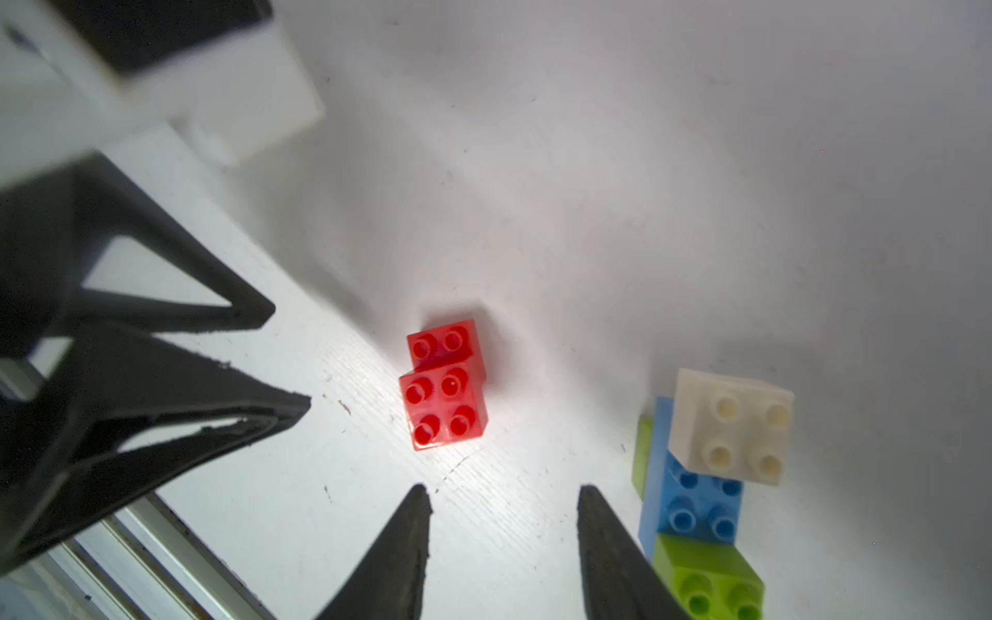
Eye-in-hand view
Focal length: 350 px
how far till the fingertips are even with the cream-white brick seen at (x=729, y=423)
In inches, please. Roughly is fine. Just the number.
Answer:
1
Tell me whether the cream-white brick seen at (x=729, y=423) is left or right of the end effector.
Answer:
right
